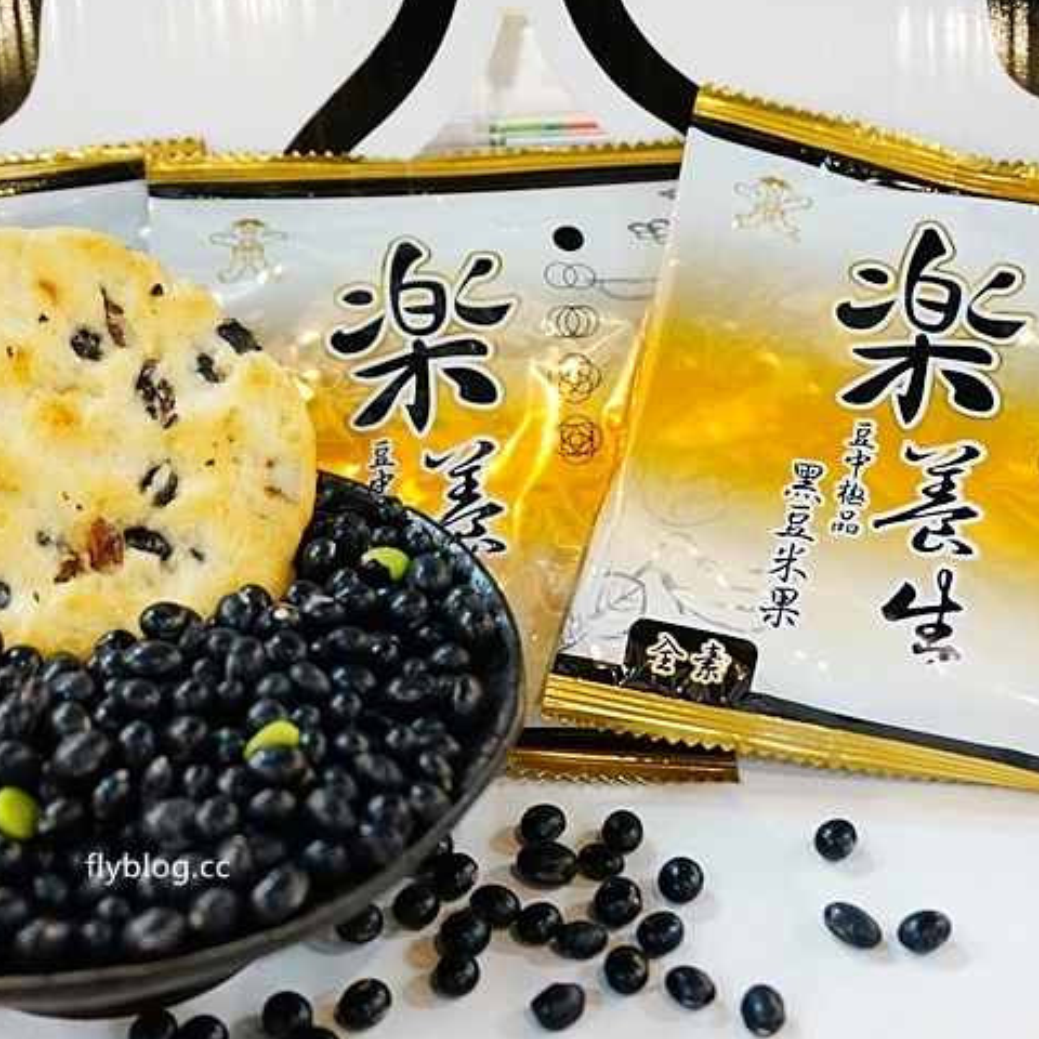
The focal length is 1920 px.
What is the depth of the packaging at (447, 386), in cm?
39.1
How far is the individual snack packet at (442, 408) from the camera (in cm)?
39.1
